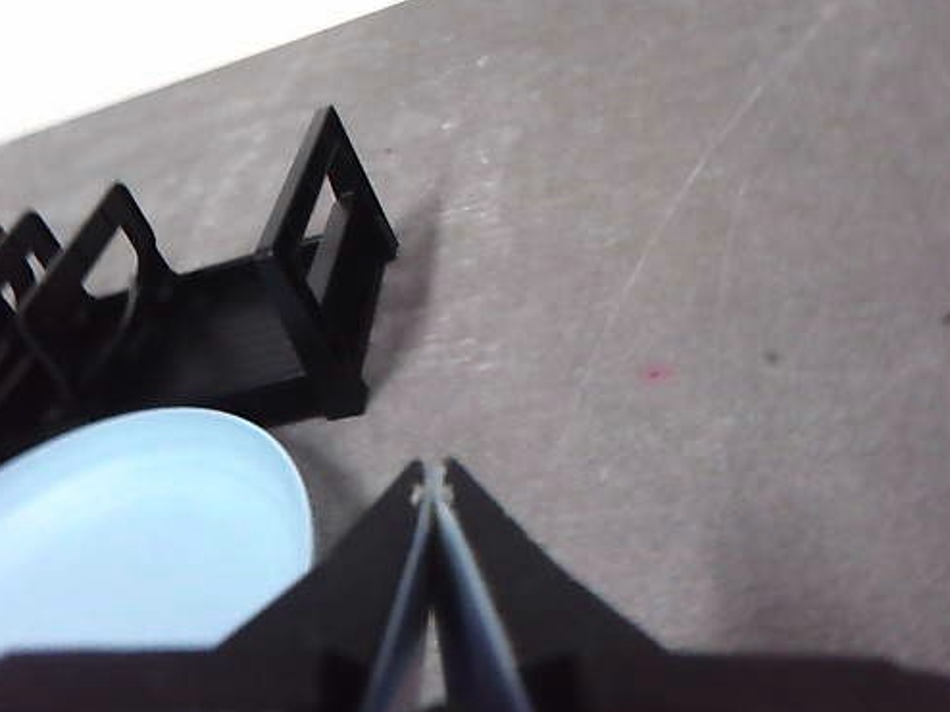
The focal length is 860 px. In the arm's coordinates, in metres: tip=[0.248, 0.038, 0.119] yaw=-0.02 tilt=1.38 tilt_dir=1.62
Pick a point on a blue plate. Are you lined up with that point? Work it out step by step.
Blue plate: pixel (75, 530)
Spot straight below the gripper: below the image
Gap right in the image ≈ -0.190 m
Gap up in the image ≈ 0.148 m
Image right, in the arm's axes = (cos(yaw), sin(yaw)) = (cos(-0.02), sin(-0.02)) = (1.000, -0.020)
Image up, in the arm's axes = (-sin(yaw), cos(yaw)) = (0.020, 1.000)
Move = gap right * image right + gap up * image up = -0.190 * (1.000, -0.020) + 0.148 * (0.020, 1.000) = (-0.187, 0.152) m
Target = tip + move = (0.248, 0.038) + (-0.187, 0.152) = (0.061, 0.190) m
Distance to move = sqrt((-0.187)^2 + 0.152^2) = 0.241 m
Lined up (within 0.02 m)? 0.241 >= 0.02, so no
